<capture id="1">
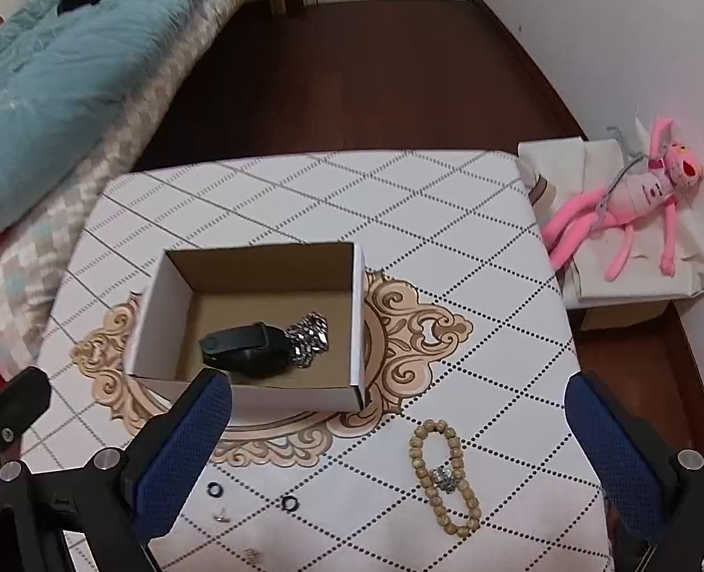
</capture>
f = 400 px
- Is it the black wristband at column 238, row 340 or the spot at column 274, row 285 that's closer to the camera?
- The black wristband at column 238, row 340 is nearer the lens.
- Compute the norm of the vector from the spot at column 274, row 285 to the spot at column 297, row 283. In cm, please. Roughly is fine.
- Just about 2 cm.
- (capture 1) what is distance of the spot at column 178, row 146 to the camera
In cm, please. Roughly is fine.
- The depth is 123 cm.
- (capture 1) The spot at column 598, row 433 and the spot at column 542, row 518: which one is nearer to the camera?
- The nearer one is the spot at column 598, row 433.
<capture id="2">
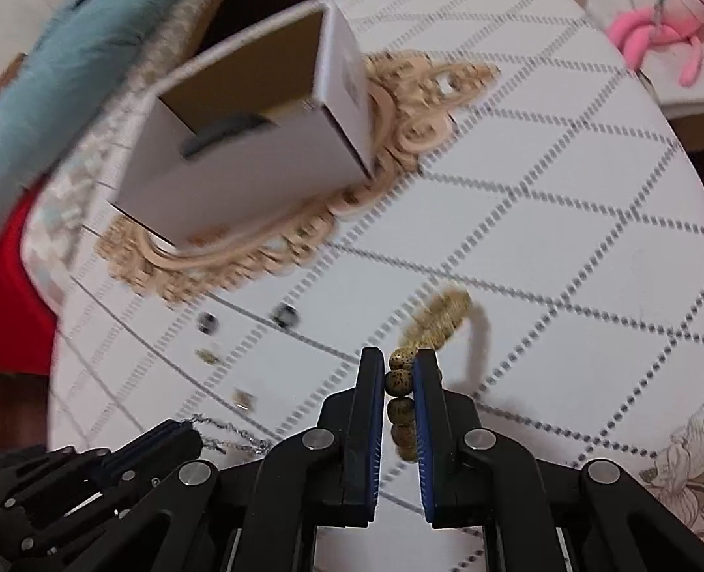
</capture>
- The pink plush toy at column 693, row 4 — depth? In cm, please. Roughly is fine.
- Roughly 36 cm from the viewpoint.
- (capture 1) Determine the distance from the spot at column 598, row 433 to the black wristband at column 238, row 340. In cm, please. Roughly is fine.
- Around 26 cm, point to point.
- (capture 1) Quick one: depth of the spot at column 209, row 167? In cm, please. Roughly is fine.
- The camera is 49 cm from the spot at column 209, row 167.
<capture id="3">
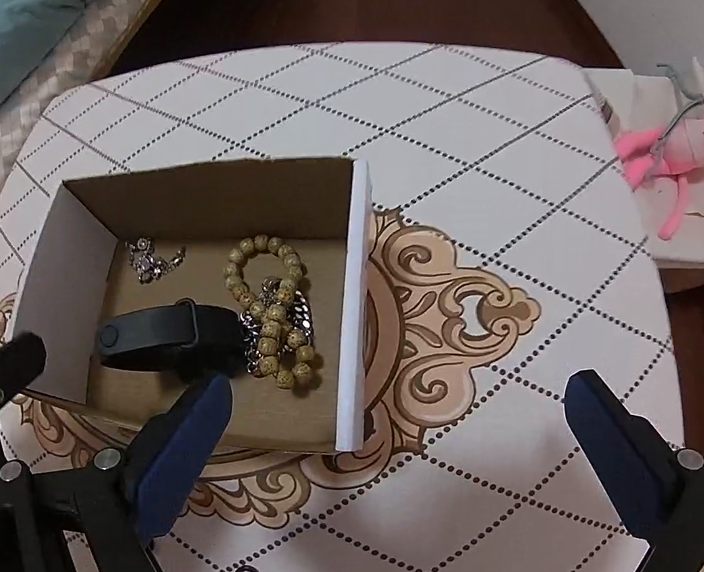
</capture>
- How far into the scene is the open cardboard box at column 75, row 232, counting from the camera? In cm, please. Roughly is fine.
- The open cardboard box at column 75, row 232 sits about 20 cm away.
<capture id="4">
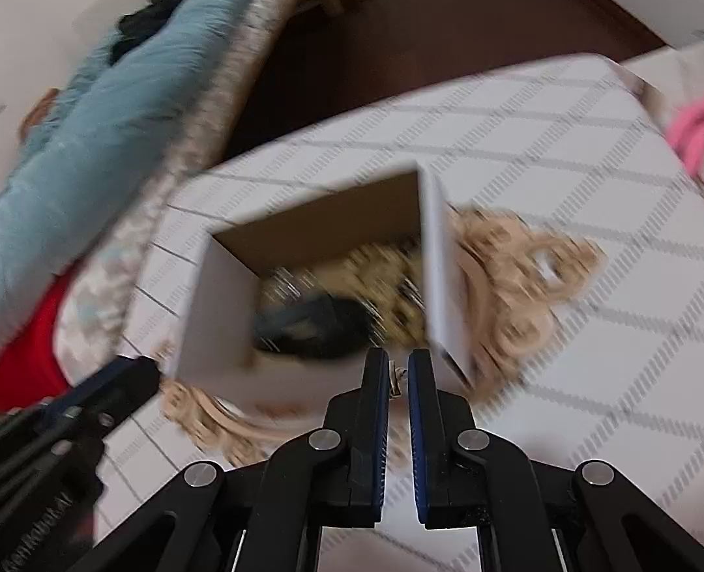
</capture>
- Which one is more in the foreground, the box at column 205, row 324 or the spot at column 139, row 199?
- I'd say the box at column 205, row 324.
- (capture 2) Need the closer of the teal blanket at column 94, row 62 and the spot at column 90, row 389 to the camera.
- The spot at column 90, row 389, it seems.
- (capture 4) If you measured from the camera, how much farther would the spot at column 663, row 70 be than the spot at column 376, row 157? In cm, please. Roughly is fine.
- Something like 15 cm.
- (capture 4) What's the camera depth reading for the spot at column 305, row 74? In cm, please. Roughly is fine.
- It's about 153 cm away.
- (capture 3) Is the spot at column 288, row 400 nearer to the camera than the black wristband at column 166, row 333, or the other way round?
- That's the black wristband at column 166, row 333.
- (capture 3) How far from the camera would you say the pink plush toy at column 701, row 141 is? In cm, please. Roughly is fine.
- Roughly 44 cm.
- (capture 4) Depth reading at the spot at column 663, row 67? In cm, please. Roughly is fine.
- Depth: 51 cm.
